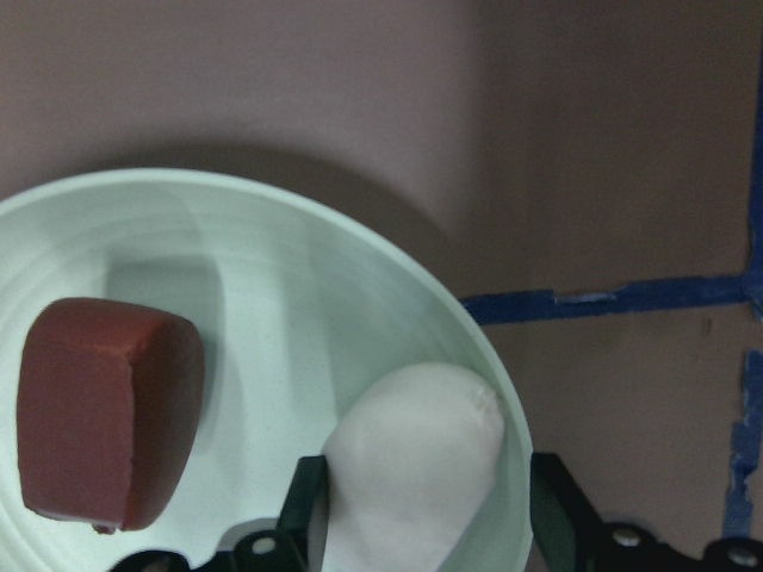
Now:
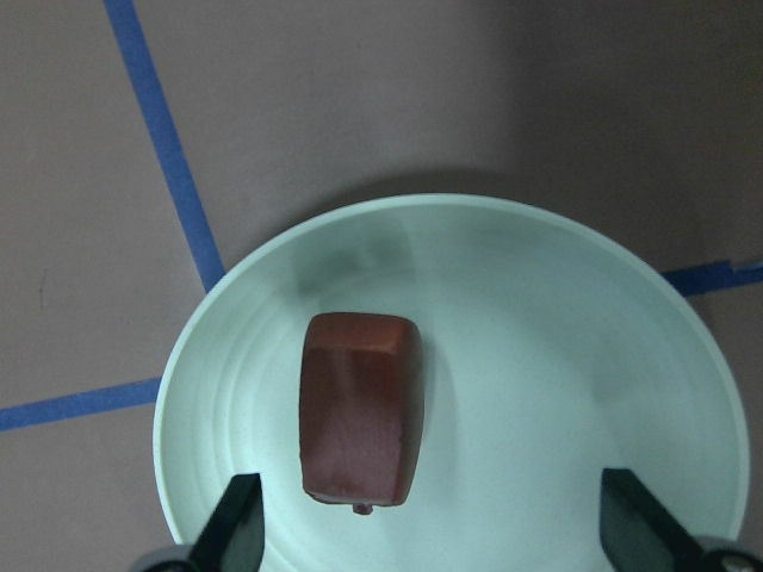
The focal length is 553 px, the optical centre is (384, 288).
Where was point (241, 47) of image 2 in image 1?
out of view
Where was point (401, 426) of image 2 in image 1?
[135, 442]
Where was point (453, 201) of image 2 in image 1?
[226, 184]
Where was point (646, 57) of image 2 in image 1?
[482, 49]
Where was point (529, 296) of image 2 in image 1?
[332, 303]
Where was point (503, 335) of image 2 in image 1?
[302, 343]
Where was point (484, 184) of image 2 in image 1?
[292, 168]
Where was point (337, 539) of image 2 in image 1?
[106, 548]
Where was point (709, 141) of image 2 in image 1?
[542, 156]
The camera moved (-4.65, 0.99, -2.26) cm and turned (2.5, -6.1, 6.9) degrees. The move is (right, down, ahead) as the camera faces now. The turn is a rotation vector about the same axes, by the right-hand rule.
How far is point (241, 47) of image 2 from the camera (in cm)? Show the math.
In image 1: out of view, so can't triangulate
Estimated depth ≈ 18.3 cm
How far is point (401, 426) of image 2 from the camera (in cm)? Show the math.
In image 1: (135, 442)
Lens distortion: small
Without the rotation = (135, 442) rotated by (-2.5, 6.1, -6.9) degrees = (221, 486)
Shift in x = 221 - 401 = -180 px
Pixels from centre = 221 - 384 = -163 px
Depth = (focal length · move right - pixels from centre · move ahead) / shift = (553 · (-4.65) - (-163) · (-2.26)) / (-180) = (-2571.45 - 368.38) / (-180) = -2939.83 / (-180) = 16.3 cm
